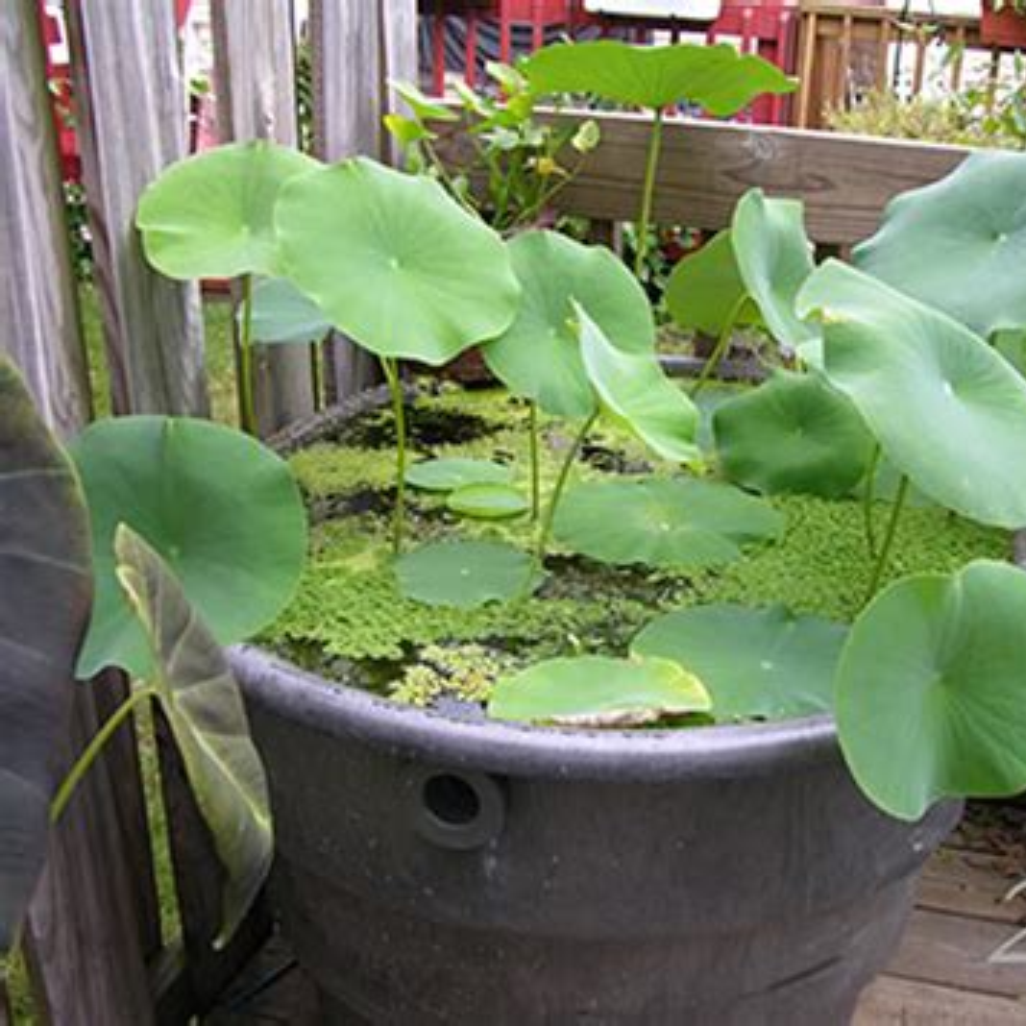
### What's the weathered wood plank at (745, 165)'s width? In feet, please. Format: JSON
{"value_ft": 0.4}

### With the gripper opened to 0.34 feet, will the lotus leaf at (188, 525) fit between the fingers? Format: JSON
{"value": false}

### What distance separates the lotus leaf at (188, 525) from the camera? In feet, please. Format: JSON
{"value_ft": 6.3}

